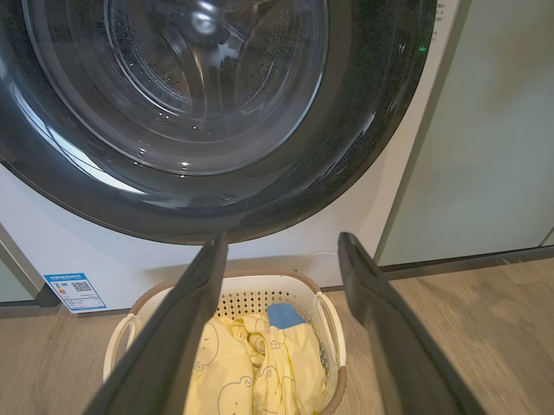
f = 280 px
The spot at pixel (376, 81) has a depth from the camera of 29.4 cm.
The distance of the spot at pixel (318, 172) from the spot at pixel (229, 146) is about 12.1 cm.
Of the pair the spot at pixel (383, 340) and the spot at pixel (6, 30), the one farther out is the spot at pixel (6, 30).
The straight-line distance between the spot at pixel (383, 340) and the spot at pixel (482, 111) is 44.2 cm.
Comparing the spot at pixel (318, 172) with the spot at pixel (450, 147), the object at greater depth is the spot at pixel (450, 147).
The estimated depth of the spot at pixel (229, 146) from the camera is 36.9 cm.
